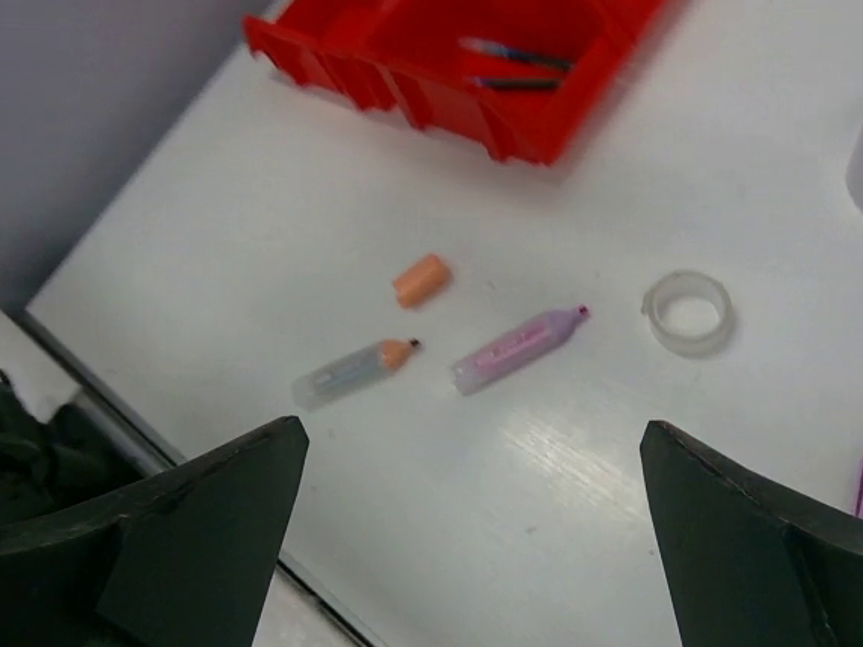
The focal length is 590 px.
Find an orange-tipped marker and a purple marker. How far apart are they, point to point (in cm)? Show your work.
Orange-tipped marker: at (352, 373), depth: about 43.2 cm
Purple marker: at (518, 347), depth: about 39.8 cm
Difference in the image plane: about 12.1 cm
Depth difference = 43.2 - 39.8 = 3.4 cm
Distance = sqrt(difference in the image plane^2 + depth difference^2) = sqrt(12.1^2 + 3.4^2) = 12.6 cm
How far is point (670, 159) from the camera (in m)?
0.43
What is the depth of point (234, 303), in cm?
50.5
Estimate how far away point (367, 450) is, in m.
0.42
